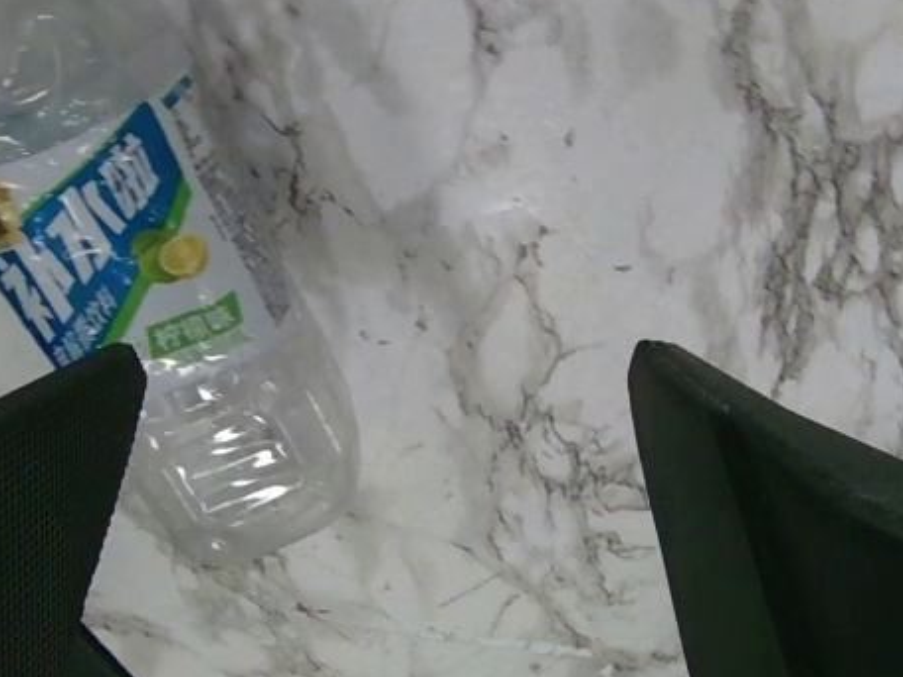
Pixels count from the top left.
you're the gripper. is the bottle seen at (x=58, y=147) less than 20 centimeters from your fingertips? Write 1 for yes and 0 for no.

1

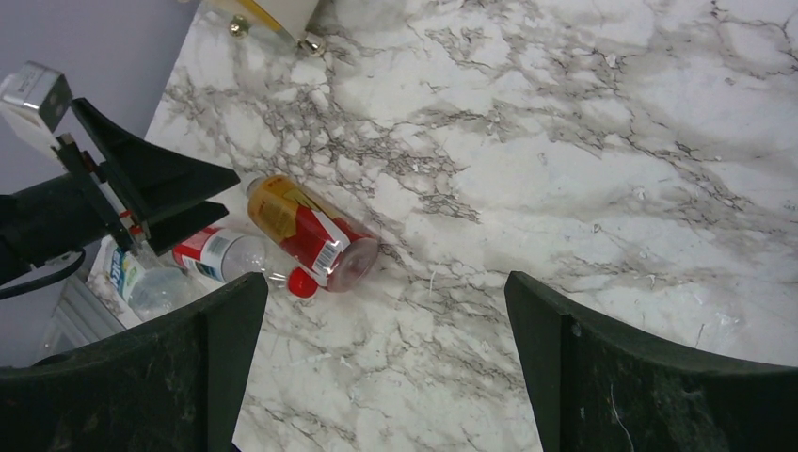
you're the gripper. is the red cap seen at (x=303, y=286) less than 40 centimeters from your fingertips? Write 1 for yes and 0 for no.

1

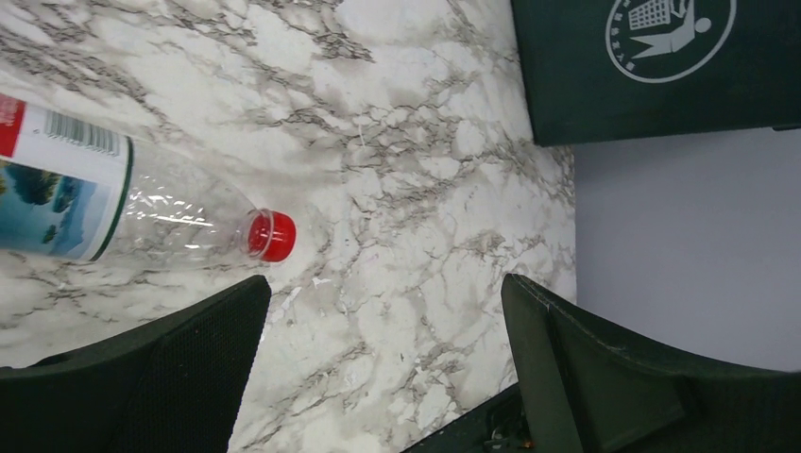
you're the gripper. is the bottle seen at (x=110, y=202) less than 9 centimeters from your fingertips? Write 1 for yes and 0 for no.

0

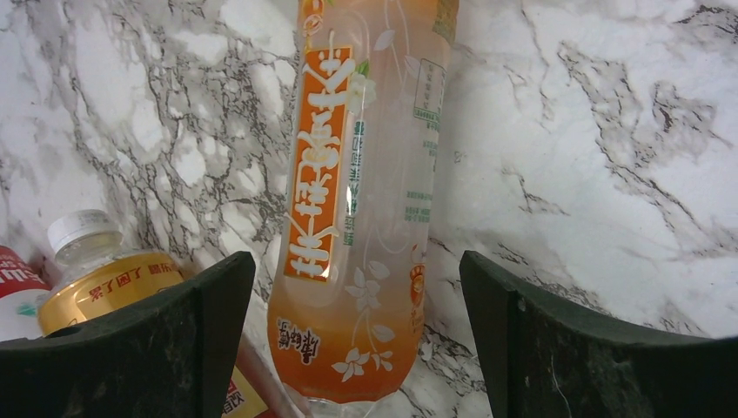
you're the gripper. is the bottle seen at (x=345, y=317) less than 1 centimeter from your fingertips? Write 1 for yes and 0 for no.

0

